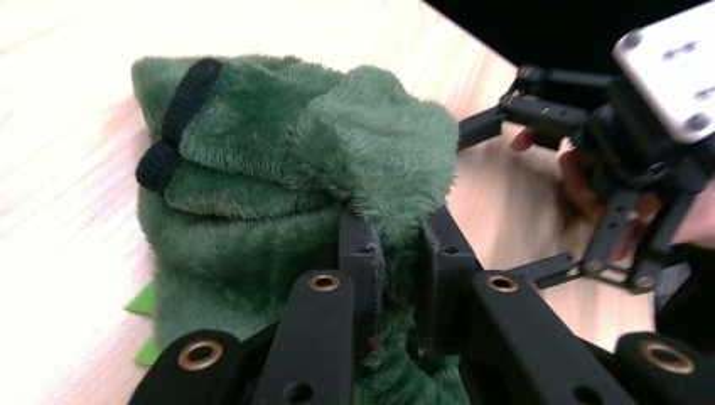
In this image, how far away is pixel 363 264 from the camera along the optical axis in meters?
0.08

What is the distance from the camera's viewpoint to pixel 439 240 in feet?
0.27

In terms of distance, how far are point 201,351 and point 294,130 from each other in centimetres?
6.4

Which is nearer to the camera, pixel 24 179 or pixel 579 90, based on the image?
pixel 24 179

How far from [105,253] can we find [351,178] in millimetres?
117

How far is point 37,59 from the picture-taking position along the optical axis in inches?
6.95

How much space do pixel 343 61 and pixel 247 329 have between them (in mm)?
206

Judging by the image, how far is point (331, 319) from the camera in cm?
6.0

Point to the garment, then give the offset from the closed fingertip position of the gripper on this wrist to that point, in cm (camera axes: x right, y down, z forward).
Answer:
[295,169], offset (-2.7, -1.7, -1.0)

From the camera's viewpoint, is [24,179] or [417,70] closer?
[24,179]

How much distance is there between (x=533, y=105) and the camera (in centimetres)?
22.7

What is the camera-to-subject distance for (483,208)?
246 millimetres

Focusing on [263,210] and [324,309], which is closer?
[324,309]

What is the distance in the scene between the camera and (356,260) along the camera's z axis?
0.258ft

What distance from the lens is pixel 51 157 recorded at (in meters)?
0.16

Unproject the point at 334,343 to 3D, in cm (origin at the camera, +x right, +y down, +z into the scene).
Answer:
(-0.3, 2.1, 5.5)

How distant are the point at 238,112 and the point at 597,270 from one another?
0.19 m

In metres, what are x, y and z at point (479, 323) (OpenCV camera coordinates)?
(0.022, 0.022, 0.066)
